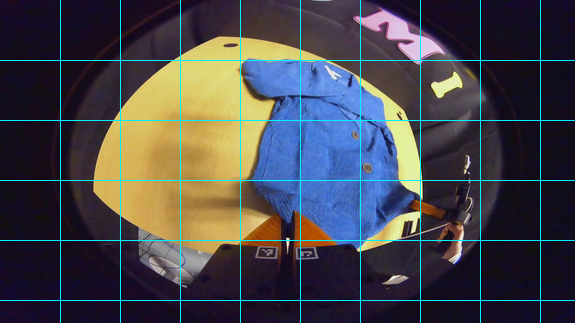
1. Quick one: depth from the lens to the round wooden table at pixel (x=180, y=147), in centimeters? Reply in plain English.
The round wooden table at pixel (x=180, y=147) sits about 19.0 cm away.
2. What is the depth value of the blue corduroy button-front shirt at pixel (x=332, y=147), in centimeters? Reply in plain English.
27.5 cm, roughly.
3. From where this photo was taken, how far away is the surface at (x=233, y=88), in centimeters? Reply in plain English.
Looks like 25.5 cm.
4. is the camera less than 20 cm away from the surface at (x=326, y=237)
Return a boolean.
true
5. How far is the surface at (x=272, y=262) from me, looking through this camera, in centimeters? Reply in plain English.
About 6.0 cm from the camera.
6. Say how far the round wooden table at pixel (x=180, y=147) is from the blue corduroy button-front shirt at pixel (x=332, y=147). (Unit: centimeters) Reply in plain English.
Roughly 28.3 cm.
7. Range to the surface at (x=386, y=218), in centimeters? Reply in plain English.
It's 23.7 cm away.
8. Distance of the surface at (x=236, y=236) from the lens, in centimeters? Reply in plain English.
The depth is 18.1 cm.
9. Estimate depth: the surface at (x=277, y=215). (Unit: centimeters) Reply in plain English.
Roughly 13.4 cm from the viewpoint.
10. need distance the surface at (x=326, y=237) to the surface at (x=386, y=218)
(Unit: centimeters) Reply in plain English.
Just about 24.6 cm.
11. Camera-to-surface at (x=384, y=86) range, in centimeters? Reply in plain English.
I'd say 50.4 cm.
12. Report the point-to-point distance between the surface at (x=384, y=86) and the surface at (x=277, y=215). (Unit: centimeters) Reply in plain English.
Around 81.1 cm.
